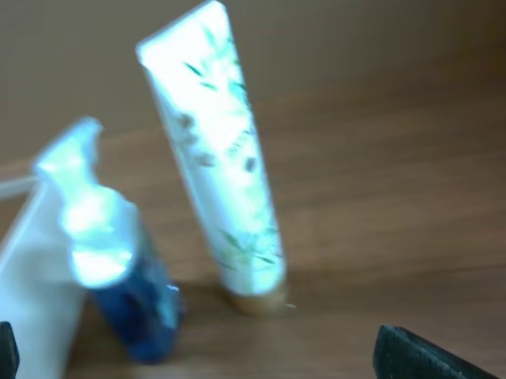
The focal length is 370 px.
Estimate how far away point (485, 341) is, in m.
0.234
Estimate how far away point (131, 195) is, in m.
0.484
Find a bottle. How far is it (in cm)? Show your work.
Pixel: (119, 268)
Opposite edges: (72, 263), (145, 228)
Apparent size = √((145 − 72)² + (263 − 228)²) = 81 px
Actual size ≈ 5.0 cm
Distance = focal length × actual size / apparent size = 370 × 5.0 / 81 = 22.8 cm
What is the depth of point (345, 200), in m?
0.369
